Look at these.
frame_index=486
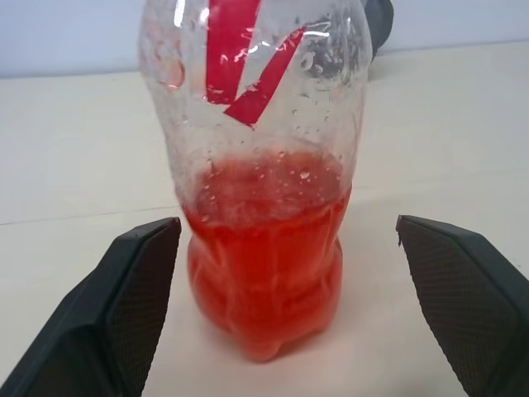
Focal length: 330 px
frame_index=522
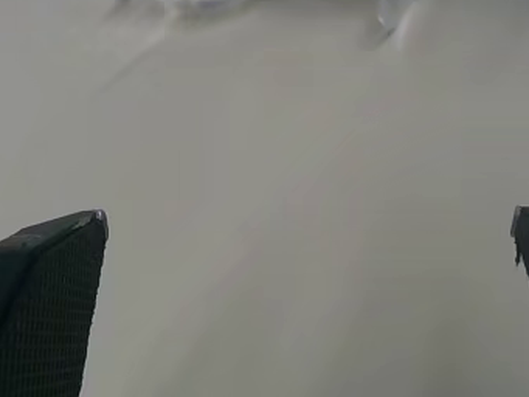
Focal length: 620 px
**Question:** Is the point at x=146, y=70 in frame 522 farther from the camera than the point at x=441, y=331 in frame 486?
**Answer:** yes

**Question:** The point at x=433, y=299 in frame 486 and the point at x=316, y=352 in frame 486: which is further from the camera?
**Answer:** the point at x=316, y=352 in frame 486

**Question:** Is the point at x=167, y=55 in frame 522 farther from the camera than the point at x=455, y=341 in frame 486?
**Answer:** yes

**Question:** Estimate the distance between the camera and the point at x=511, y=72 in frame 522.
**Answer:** about 28.7 centimetres

